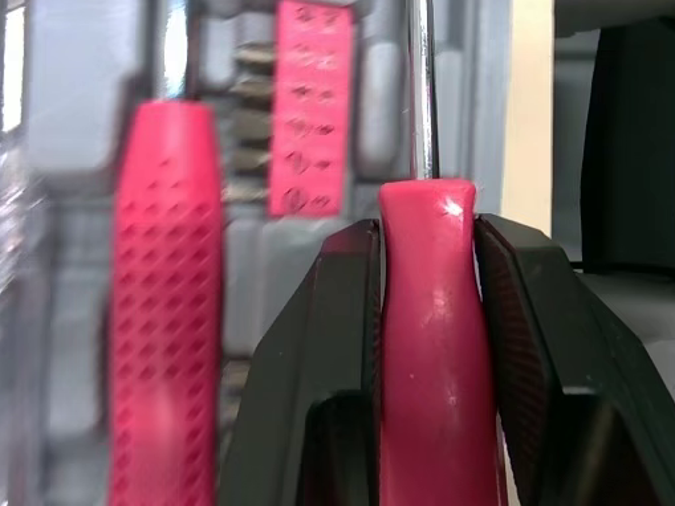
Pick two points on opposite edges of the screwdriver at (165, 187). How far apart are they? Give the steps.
Physical size ≈ 2.0 cm
Endpoints: (118, 187), (220, 189)
Size in pixels = sqrt((220 - 118)^2 + (189 - 187)^2) = 102 px
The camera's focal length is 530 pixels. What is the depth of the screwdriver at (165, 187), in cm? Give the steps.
Distance from the camera = focal length * physical size / size in pixels = 530 * 2.0 / 102 = 10.4 cm
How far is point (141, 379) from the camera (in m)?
0.10
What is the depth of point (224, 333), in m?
0.11
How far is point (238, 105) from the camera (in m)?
0.11
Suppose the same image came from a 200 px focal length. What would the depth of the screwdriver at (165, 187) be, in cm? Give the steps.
Distance from the camera = focal length * physical size / size in pixels = 200 * 2.0 / 102 = 3.9 cm
